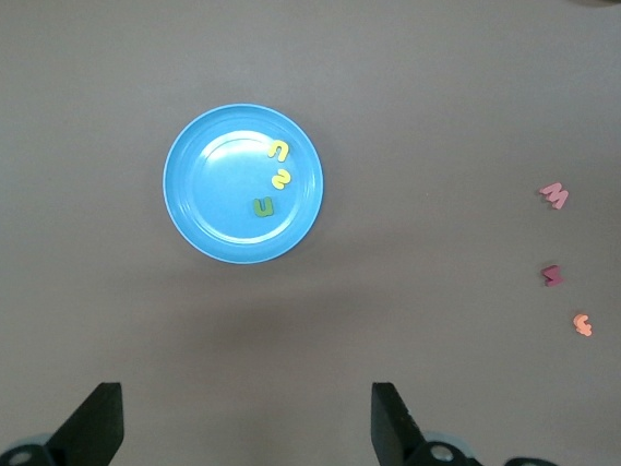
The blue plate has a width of 19.6 cm.
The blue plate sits 53.9 cm from the camera.
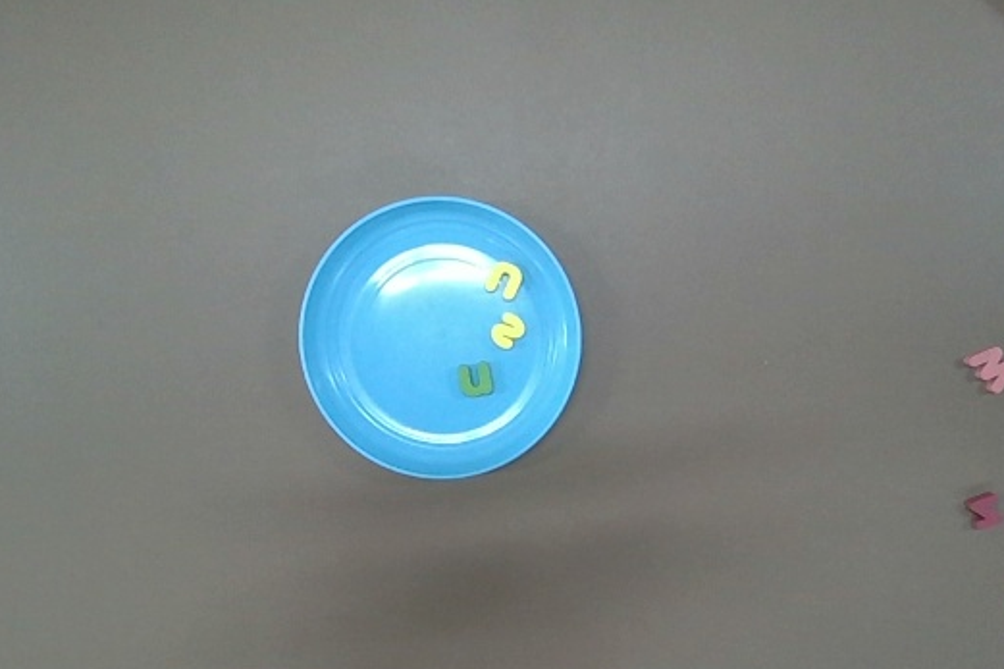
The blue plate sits 53.9 cm from the camera.
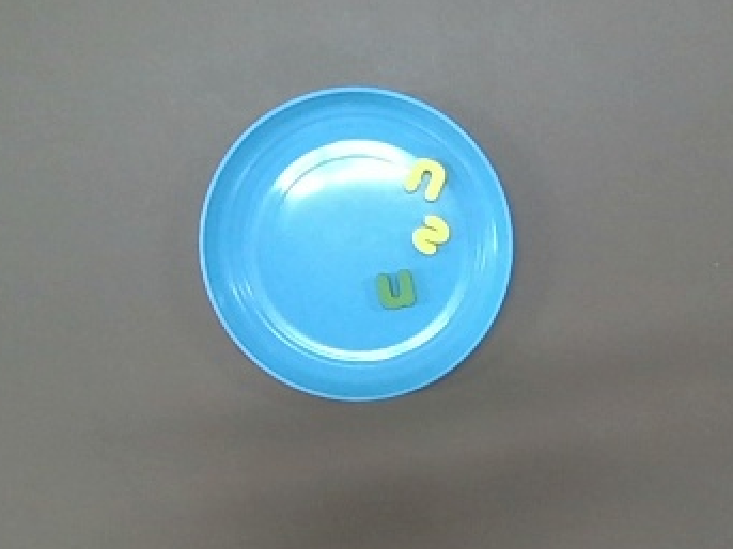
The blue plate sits 53.9 cm from the camera.
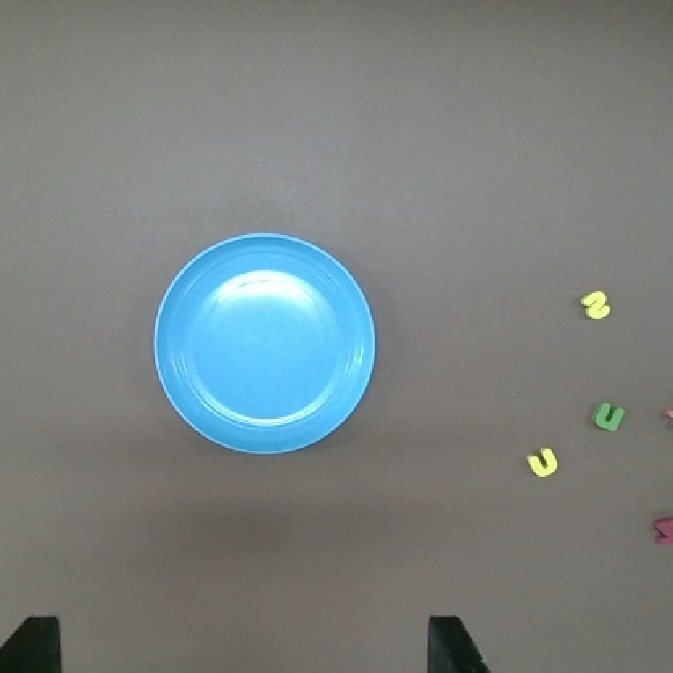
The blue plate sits 57.4 cm from the camera.
